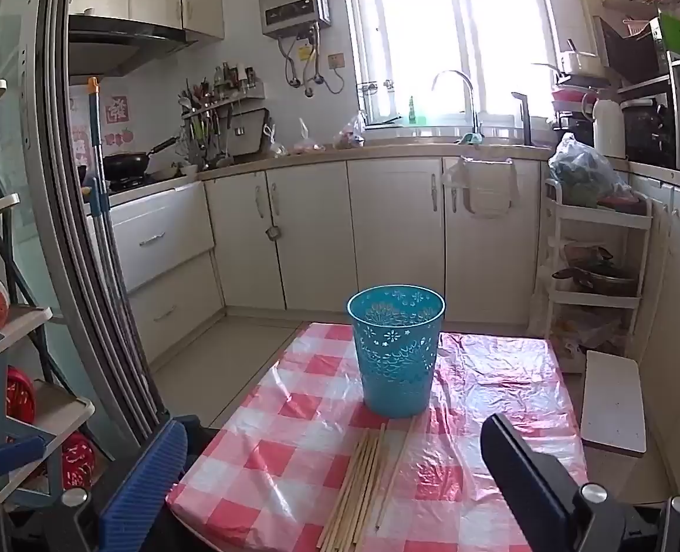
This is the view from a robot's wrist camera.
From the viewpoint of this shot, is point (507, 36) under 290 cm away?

yes

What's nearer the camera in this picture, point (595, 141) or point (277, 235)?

Should be point (595, 141).

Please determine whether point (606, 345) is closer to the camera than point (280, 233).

yes

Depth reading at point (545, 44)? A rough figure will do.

137 cm or so.

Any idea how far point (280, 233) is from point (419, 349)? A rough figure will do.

Around 123 cm, point to point.

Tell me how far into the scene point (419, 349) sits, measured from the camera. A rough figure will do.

The depth is 44 cm.

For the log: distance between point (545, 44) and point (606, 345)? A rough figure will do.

Around 151 cm.

